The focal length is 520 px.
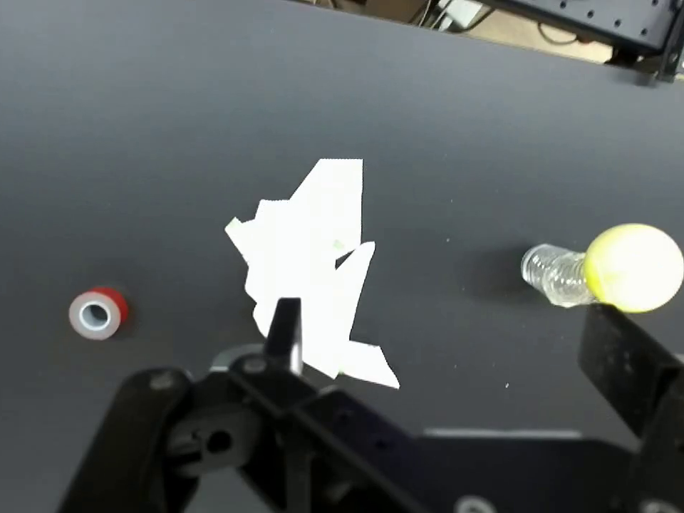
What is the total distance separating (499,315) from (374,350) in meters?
0.149

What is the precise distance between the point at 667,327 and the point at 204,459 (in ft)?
2.133

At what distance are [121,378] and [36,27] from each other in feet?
1.203

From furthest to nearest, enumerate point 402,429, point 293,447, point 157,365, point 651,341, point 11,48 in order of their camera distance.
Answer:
1. point 402,429
2. point 157,365
3. point 11,48
4. point 651,341
5. point 293,447

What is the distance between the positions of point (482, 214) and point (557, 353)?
19.4 centimetres

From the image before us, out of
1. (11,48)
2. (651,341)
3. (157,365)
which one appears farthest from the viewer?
(157,365)

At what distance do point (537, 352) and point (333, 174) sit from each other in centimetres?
31.5

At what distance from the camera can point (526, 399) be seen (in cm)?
62.3

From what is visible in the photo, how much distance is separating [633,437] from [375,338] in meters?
0.354

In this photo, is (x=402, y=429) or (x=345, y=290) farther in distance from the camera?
(x=402, y=429)

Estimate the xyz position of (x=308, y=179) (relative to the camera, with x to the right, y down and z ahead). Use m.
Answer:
(-0.035, -0.080, 0.547)

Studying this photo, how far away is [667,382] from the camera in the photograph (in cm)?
12.0

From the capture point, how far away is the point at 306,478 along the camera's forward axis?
9.9 centimetres

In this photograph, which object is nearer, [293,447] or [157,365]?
[293,447]

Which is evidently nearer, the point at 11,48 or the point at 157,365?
the point at 11,48

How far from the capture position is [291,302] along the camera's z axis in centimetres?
14.9

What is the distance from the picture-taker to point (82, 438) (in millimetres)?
597

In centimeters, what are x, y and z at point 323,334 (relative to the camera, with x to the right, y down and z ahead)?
(-2.1, 8.7, 58.4)

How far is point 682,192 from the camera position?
1.901 feet

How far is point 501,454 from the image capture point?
0.091 m

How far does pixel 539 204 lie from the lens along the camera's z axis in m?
0.571

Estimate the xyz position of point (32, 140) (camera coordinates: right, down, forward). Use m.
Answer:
(-0.308, -0.115, 0.524)

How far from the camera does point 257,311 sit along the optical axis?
1.879ft
